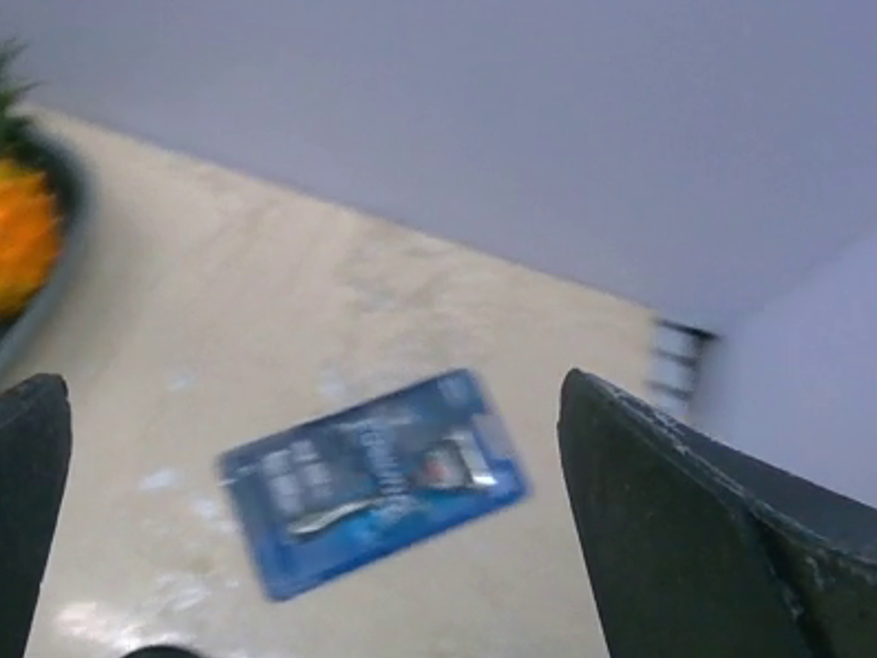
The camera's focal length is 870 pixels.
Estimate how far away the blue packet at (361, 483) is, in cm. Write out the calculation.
Physical span ≈ 19.9 cm
Edges: (244, 530), (502, 427)
Apparent span = √((502 - 244)² + (530 - 427)²) = 278 px
Distance from the camera = focal length × physical span / apparent span = 870 × 19.9 / 278 = 62.3 cm
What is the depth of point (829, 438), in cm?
53.3
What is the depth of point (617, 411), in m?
0.122
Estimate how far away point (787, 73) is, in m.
0.476
